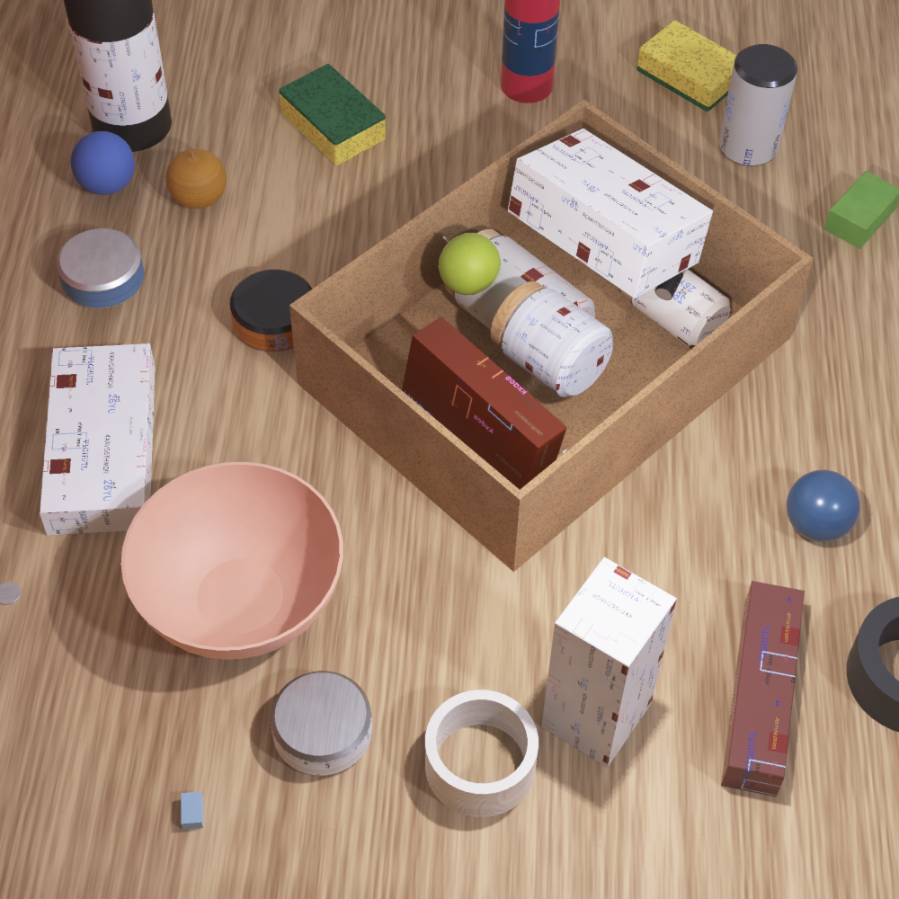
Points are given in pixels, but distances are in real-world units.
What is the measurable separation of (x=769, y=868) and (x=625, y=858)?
0.118 meters

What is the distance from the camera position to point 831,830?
139.0 cm

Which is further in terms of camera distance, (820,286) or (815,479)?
(820,286)

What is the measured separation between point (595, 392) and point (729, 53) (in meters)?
0.490

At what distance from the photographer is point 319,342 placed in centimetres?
155.3

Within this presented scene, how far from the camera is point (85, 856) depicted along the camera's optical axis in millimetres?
1369

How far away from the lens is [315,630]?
1.492 meters

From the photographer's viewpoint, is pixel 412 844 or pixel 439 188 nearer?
pixel 412 844

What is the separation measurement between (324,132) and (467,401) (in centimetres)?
43.3

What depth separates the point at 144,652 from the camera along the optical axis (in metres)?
1.478

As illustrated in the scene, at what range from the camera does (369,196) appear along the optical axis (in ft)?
5.904

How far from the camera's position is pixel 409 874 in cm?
136.3

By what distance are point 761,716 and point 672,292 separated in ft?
1.444

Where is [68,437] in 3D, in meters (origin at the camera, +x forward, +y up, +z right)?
(1.563, 0.011, -0.356)

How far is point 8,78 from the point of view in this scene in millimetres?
1899

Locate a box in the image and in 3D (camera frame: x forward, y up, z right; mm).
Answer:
(763, 689), at (1419, -204, 267)

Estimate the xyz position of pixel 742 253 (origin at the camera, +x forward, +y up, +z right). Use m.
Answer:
(1.660, 0.195, 0.291)

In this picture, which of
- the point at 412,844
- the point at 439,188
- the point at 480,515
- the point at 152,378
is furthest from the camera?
the point at 439,188
